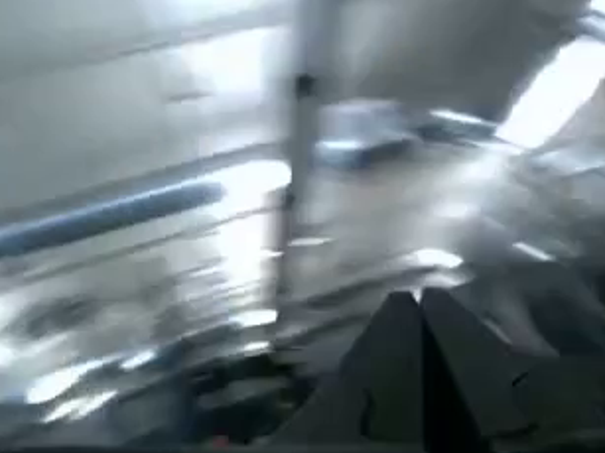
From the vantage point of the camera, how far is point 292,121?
180.9 cm

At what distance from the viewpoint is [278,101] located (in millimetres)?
1724

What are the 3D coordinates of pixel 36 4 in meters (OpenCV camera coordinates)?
(-0.530, -0.445, 1.308)

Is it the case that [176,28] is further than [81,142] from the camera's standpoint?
No

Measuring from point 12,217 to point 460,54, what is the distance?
133.1 cm

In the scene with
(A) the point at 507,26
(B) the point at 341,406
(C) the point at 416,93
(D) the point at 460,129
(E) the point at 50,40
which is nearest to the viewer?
(B) the point at 341,406

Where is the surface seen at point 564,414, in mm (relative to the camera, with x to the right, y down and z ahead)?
(26, 19, 63)

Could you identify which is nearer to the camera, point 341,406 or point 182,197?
point 341,406

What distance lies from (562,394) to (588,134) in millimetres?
2232

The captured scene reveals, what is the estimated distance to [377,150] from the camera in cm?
200.0

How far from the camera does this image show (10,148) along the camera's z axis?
1644 millimetres

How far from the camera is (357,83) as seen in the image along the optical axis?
5.659 feet

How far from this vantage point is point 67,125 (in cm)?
162.1

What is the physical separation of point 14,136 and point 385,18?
0.952 metres

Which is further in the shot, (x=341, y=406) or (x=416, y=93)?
(x=416, y=93)

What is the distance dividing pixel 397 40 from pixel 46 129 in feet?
2.961

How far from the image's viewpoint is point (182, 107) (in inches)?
65.26

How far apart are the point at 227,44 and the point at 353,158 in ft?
2.075

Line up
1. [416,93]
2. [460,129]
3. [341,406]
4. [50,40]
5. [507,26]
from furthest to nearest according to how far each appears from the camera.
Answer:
[460,129] → [416,93] → [507,26] → [50,40] → [341,406]

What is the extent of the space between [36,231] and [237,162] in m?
0.630

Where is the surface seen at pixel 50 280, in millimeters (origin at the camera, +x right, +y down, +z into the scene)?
(-835, 179, 2202)

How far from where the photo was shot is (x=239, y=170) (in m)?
1.932

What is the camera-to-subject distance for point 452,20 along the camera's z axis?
1.591 meters
